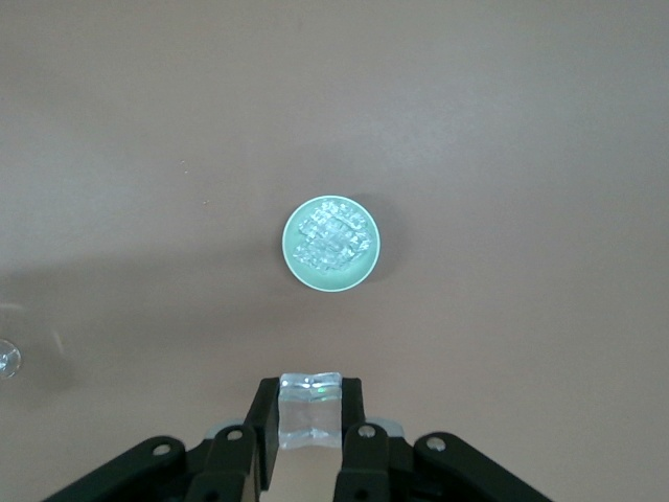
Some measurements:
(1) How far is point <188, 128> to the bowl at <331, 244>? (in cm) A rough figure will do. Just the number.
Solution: 27
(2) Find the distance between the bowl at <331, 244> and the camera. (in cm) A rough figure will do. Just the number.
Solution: 58
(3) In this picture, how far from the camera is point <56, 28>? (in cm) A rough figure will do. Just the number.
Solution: 58
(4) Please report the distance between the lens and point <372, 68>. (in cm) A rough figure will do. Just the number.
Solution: 56
